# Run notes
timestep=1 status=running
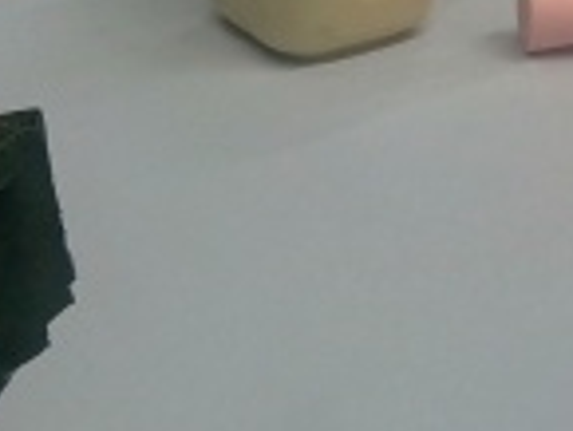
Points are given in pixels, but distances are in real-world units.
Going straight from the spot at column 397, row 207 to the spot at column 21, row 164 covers 7.2 inches.
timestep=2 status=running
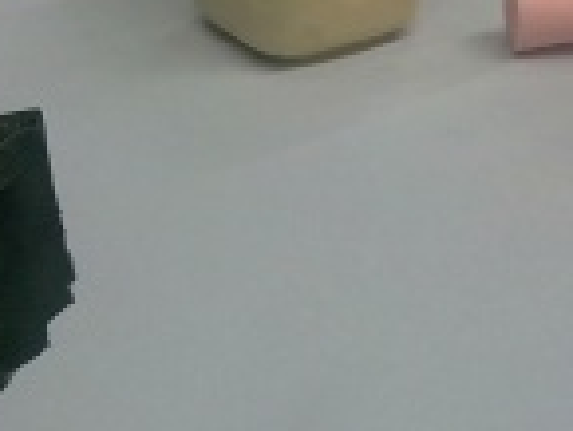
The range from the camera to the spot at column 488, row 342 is 8.4 inches.
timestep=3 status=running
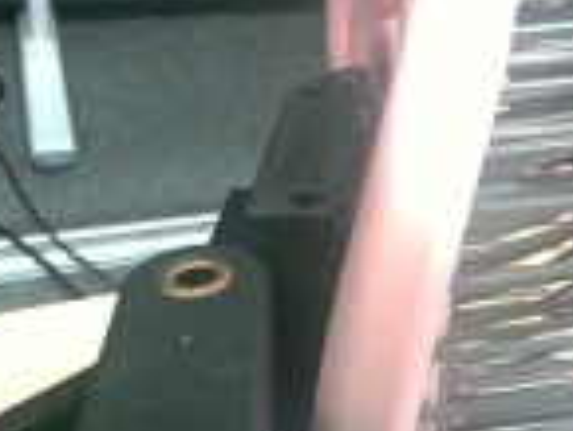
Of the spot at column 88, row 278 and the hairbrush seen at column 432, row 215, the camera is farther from the spot at column 88, row 278.
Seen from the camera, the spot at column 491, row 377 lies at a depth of 3.3 inches.
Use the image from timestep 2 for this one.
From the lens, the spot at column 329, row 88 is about 12.8 inches away.
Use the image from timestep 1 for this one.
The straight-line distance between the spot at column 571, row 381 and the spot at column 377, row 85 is 6.2 inches.
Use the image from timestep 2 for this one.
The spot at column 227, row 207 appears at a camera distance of 10.4 inches.
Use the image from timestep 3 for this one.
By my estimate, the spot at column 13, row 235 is 52.0 inches from the camera.
